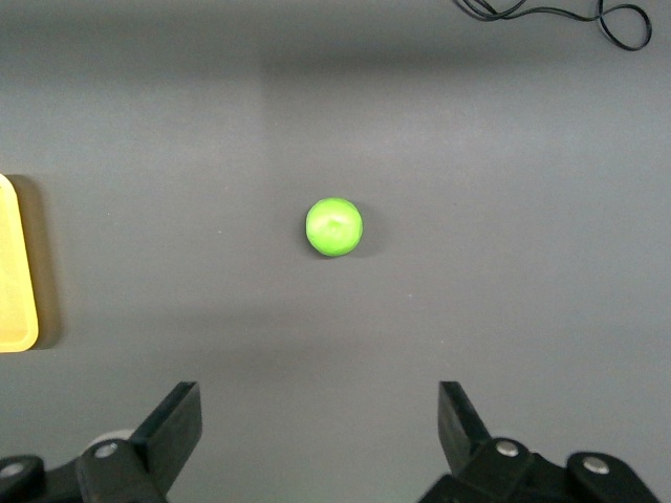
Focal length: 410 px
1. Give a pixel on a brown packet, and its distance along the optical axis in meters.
This image doesn't seem to have a brown packet in it.
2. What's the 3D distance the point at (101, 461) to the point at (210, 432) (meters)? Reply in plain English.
The distance is about 0.606 m.
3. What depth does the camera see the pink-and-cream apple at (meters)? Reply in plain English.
This image doesn't seem to have a pink-and-cream apple in it.
